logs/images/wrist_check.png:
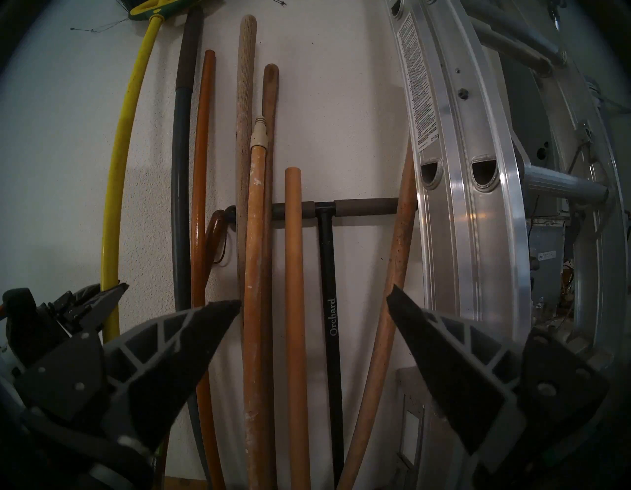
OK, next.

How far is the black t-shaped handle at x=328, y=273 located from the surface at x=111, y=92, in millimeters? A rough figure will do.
625 millimeters
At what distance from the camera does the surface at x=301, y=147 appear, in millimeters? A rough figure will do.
503 millimeters
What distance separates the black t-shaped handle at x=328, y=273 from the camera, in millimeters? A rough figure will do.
508 millimeters
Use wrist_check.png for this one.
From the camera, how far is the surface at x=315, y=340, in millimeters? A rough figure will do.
524 millimeters
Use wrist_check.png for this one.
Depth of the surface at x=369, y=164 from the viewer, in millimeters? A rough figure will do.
529 millimeters
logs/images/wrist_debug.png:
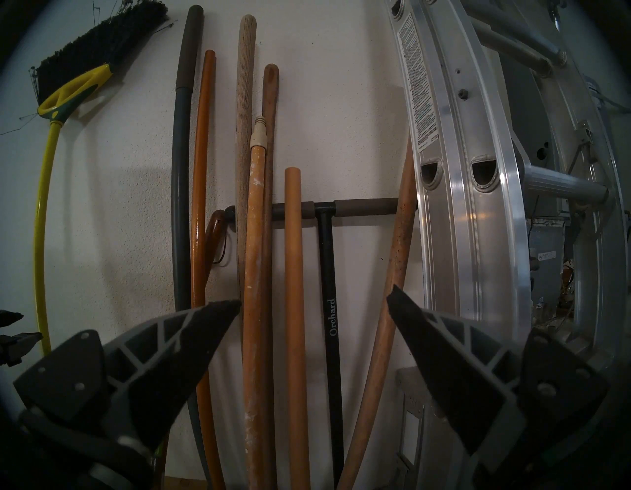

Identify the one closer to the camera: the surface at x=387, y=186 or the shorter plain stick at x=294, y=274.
The shorter plain stick at x=294, y=274
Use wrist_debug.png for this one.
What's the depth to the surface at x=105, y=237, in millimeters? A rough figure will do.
445 millimeters
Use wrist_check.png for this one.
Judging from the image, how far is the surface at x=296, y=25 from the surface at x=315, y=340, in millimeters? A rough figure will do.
718 millimeters
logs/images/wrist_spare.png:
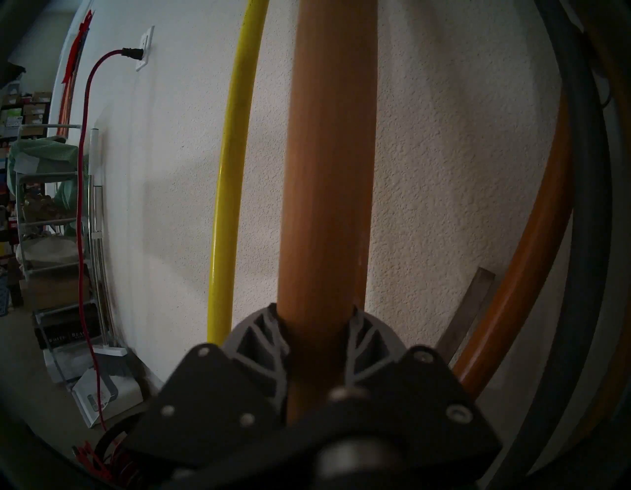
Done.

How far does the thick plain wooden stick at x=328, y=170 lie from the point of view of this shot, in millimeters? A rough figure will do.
86 millimeters
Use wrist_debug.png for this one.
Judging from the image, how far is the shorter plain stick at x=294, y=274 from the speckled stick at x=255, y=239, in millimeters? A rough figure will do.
90 millimeters
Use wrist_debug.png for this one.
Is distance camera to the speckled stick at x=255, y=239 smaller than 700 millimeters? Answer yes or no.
Yes
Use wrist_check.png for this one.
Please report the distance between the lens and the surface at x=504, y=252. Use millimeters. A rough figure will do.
216 millimeters
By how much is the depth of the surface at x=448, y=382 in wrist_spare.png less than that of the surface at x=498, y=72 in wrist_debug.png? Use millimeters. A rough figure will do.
511 millimeters
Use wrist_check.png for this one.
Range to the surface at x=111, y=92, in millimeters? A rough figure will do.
428 millimeters
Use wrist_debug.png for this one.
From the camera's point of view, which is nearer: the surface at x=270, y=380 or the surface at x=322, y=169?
The surface at x=270, y=380
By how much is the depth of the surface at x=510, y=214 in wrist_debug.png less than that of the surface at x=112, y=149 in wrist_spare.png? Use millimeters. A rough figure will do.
453 millimeters
